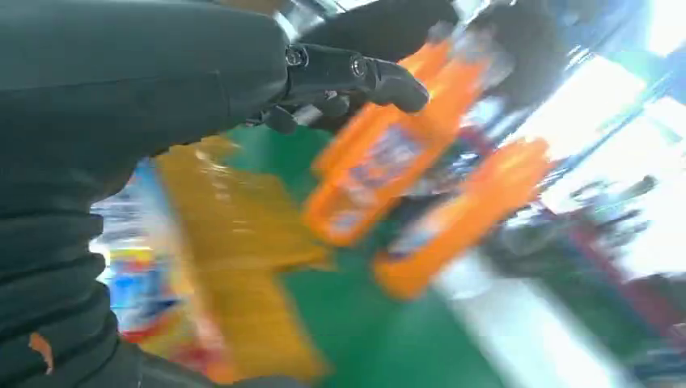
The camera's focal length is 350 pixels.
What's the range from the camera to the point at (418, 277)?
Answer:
52.7 cm or so.
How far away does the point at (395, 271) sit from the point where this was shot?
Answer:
The depth is 53.3 cm.
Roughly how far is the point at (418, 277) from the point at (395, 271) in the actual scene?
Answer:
Around 3.6 cm, point to point.
